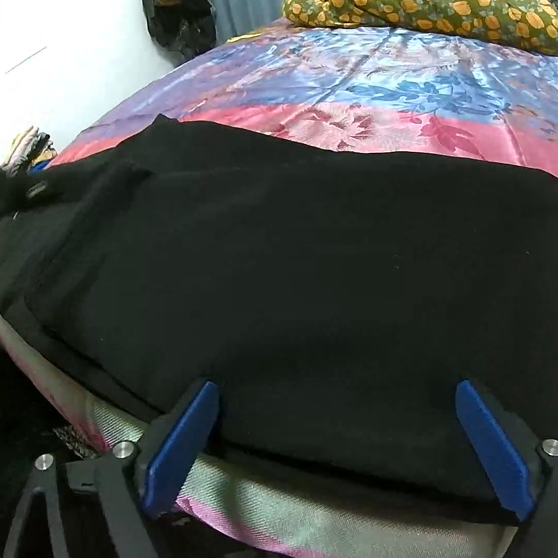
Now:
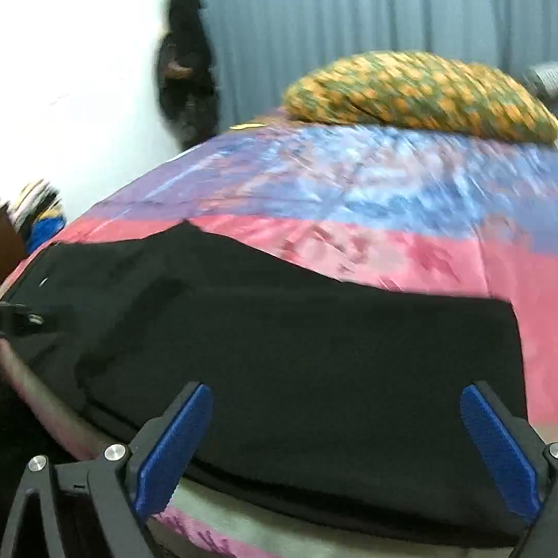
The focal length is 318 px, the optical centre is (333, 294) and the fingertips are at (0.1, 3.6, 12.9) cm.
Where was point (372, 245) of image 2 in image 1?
[379, 123]
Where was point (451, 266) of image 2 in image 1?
[476, 146]
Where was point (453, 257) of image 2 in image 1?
[477, 138]
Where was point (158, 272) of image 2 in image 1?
[124, 166]
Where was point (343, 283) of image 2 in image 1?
[342, 152]
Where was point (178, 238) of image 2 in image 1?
[153, 132]
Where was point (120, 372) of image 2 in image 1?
[80, 292]
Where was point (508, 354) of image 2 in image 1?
out of view
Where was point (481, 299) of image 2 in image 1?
[522, 169]
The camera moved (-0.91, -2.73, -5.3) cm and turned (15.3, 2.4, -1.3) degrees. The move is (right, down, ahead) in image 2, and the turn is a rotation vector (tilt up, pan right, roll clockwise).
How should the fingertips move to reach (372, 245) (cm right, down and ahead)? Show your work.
Same point in image 1: (379, 123)
Lens distortion: too large to triangulate
Depth ≈ 34.1 cm
Right of the camera = (x − centre x) × depth / focal length = (372 − 333) × 34.1 / 318 = 4.2 cm
Down from the camera = (y − centre y) × depth / focal length = (245 − 294) × 34.1 / 318 = -5.3 cm
From the fingertips = (right, down, depth) − fingertips = (4.2, -5.3, 34.1) − (0.1, 3.6, 12.9) = (4.1, -8.9, 21.2) cm
Between the fingers? no
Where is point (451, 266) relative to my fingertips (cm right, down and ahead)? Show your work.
Same point in image 1: (476, 146)
Lens distortion: too large to triangulate
Depth ≈ 30.5 cm
Right of the camera ≈ 12.0 cm
Down from the camera ≈ -2.8 cm
From the fingertips = (right, down, depth) − fingertips = (12.0, -2.8, 30.5) − (0.1, 3.6, 12.9) = (11.9, -6.4, 17.6) cm
Between the fingers? no
